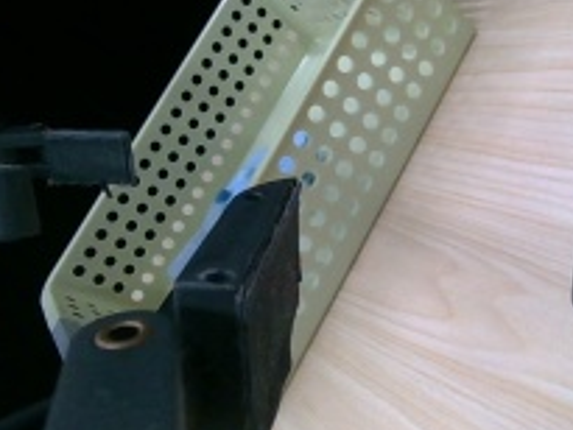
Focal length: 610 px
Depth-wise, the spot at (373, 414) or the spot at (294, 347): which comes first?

the spot at (373, 414)

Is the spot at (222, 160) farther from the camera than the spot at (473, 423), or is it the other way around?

the spot at (222, 160)

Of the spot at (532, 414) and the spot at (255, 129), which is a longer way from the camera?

the spot at (255, 129)

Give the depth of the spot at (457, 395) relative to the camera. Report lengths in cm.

25.0 cm

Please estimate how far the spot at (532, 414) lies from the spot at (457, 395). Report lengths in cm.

3.7 cm

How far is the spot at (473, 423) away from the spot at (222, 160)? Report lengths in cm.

31.5 cm

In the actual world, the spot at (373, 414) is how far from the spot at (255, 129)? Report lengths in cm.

28.3 cm

